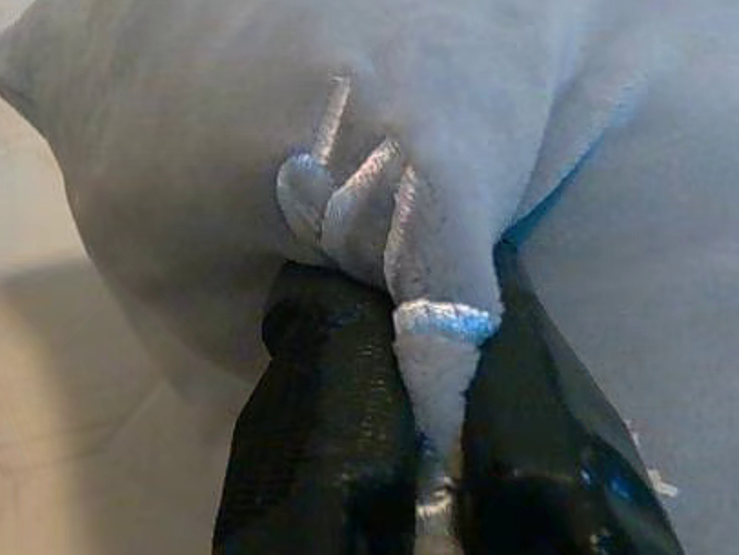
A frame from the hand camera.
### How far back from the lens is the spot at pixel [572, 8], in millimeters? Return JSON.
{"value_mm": 114}

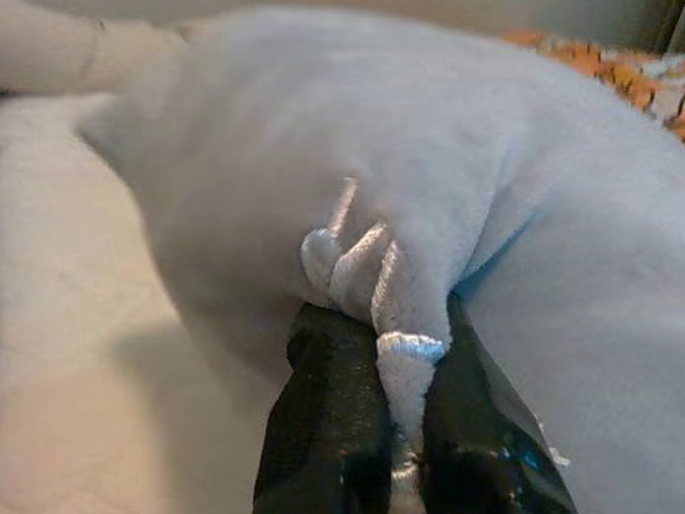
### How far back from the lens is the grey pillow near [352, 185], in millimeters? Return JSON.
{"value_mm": 90}

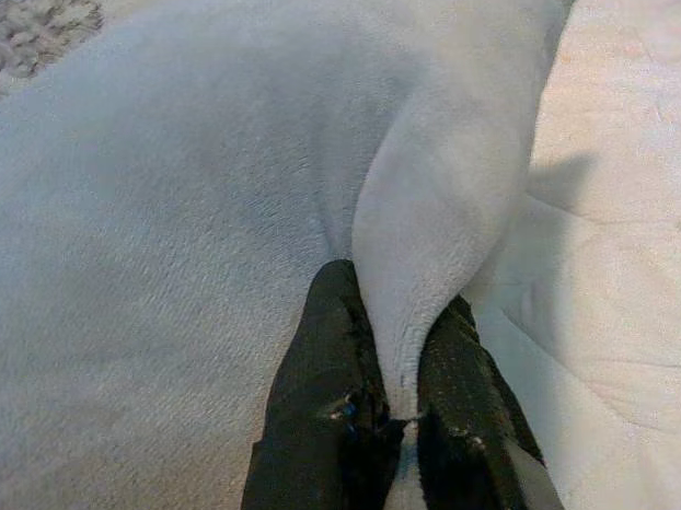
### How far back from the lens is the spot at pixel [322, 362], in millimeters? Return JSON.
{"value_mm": 65}

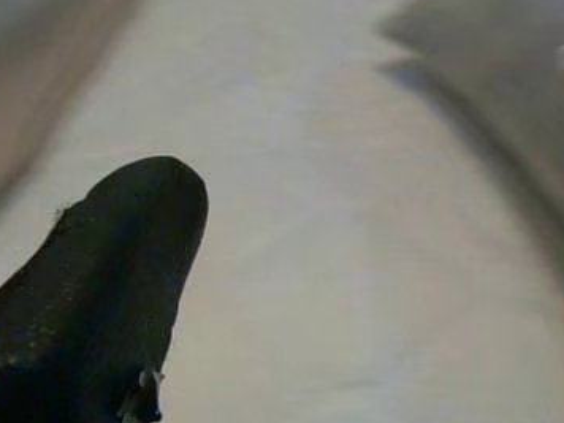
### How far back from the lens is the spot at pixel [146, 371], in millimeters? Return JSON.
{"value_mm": 82}

